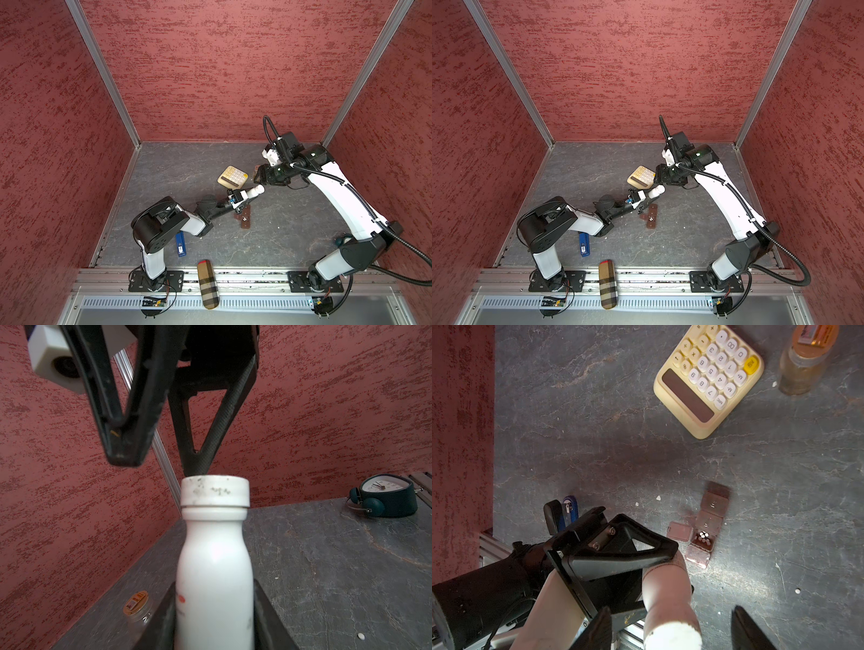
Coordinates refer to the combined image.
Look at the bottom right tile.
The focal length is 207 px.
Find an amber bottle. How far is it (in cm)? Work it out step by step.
Position in the image: (804, 360)
Edge pixels: (786, 349), (825, 364)
Apparent size = sqrt((825 - 786)^2 + (364 - 349)^2) = 42 px
Real size ≈ 4.3 cm
Distance = focal length * real size / apparent size = 207 * 4.3 / 42 = 21.2 cm
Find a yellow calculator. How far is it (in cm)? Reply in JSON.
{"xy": [709, 376], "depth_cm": 29.9}
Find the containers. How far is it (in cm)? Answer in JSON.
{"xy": [709, 515], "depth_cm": 32.4}
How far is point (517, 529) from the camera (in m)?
0.556
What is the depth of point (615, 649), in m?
0.425
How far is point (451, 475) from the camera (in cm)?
54.3
